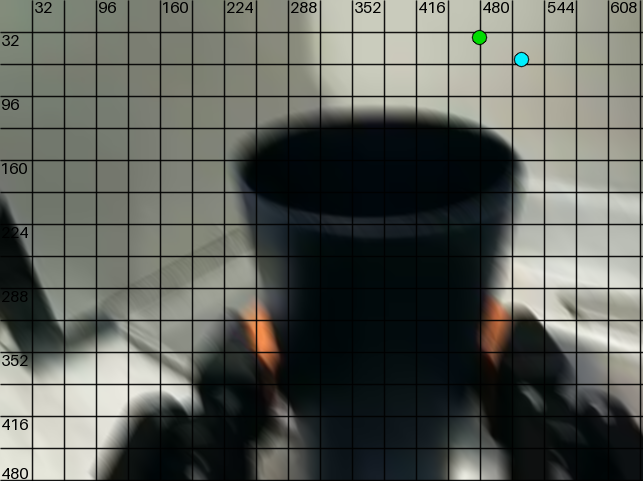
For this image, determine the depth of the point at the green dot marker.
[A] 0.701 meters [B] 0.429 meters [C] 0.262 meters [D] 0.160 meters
B
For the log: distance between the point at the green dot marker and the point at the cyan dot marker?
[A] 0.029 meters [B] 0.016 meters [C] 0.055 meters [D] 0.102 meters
C
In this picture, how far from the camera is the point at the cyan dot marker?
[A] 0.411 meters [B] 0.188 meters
A
